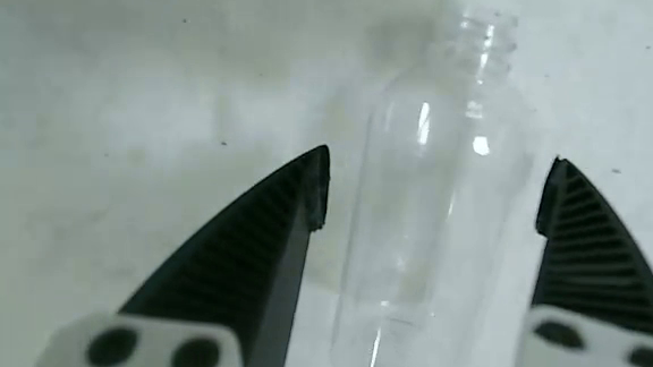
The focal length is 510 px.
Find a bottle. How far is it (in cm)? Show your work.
Pixel: (447, 161)
Edge pixels: (358, 187), (508, 213)
Size in pixels = sqrt((508 - 358)^2 + (213 - 187)^2) = 152 px
Physical size ≈ 4.9 cm
Distance from the camera = focal length * physical size / size in pixels = 510 * 4.9 / 152 = 16.4 cm
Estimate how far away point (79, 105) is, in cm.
14.2
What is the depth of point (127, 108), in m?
0.143
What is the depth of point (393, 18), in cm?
13.9
